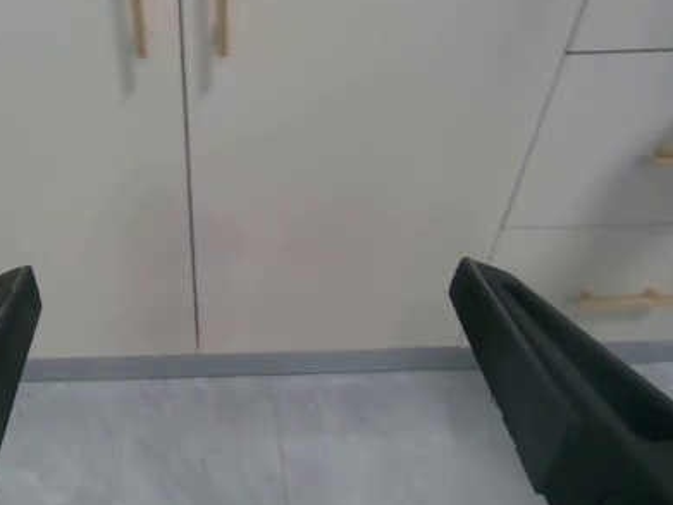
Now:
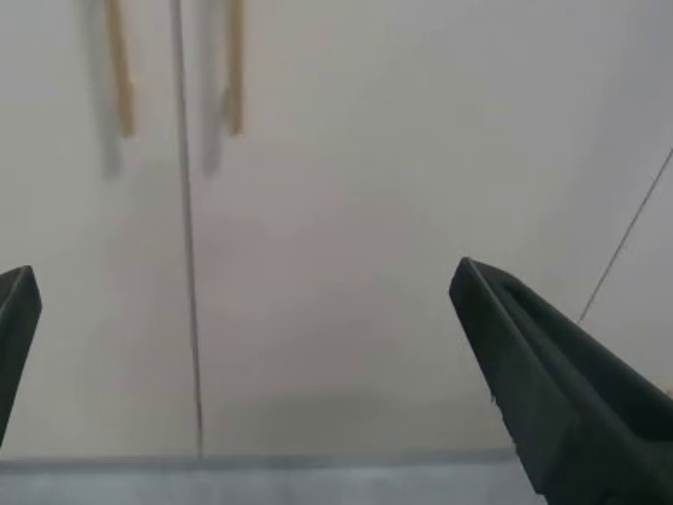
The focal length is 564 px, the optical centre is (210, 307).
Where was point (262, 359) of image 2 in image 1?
[246, 258]
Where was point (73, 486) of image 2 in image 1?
[88, 389]
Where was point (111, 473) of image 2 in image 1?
[120, 379]
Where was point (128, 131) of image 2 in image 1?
[141, 54]
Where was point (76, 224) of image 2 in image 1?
[101, 134]
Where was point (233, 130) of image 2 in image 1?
[221, 53]
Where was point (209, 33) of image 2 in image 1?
out of view
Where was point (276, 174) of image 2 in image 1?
[253, 93]
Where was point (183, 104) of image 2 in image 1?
[183, 35]
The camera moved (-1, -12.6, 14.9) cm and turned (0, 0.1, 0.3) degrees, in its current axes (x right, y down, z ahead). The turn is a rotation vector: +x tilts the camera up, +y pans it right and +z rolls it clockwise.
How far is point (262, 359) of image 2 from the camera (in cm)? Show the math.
In image 1: (246, 258)
Lens distortion: small
Corrected for the turn = (246, 258) rotated by (0, -0.1, -0.3) degrees = (245, 258)
Parallax in y = 258 - 359 = -101 px
Pixels from centre = 258 - 307 = -49 px
Depth = (focal length * move down - pixels from centre * move ahead) / parallax = (564 * (-12.6) - (-49) * 14.9) / (-101) = (-7106.4 - (-730.1)) / (-101) = -6376.3 / (-101) = 63.1 cm
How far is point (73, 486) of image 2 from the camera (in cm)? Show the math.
In image 1: (88, 389)
Lens distortion: small
Corrected for the turn = (88, 389) rotated by (0, -0.1, -0.3) degrees = (87, 390)
Parallax in y = 390 - 486 = -96 px
Pixels from centre = 390 - 307 = 83 px
Depth = (focal length * move down - pixels from centre * move ahead) / parallax = (564 * (-12.6) - 83 * 14.9) / (-96) = (-7106.4 - 1236.7) / (-96) = -8343.1 / (-96) = 86.9 cm
